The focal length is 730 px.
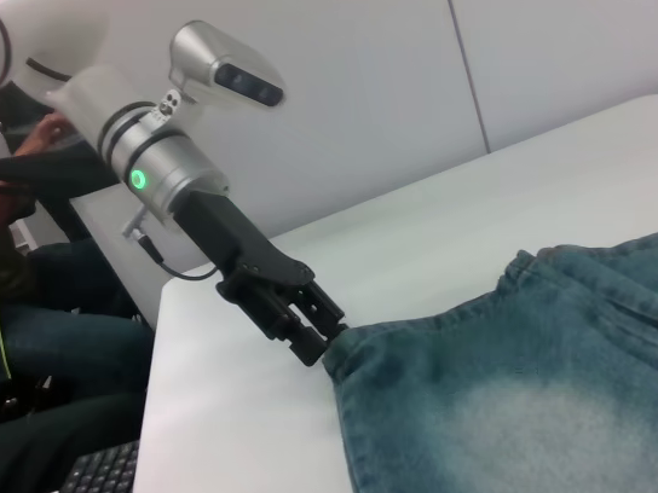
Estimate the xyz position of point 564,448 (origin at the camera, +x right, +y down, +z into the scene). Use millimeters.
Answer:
(116, 100, 357)

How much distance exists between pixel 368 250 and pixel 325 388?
225 millimetres

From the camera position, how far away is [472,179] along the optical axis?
0.78m

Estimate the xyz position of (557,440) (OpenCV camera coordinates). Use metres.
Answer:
(0.114, 0.098, 0.364)

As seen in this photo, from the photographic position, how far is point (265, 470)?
0.43m

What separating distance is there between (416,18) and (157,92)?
11.06 inches

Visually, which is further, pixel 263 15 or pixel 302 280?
pixel 263 15

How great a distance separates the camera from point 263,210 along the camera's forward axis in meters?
0.83

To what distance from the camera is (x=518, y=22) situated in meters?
0.80

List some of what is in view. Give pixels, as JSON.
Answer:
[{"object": "seated person", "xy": [7, 296]}]

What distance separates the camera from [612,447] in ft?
1.14

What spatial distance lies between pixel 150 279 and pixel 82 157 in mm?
269

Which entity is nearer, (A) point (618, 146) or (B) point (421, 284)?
(B) point (421, 284)

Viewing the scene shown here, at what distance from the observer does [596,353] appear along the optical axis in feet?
1.33

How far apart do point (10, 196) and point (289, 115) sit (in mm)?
842

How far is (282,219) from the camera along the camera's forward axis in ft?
2.75

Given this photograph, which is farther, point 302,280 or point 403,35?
point 403,35

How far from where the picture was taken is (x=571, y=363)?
0.41 metres
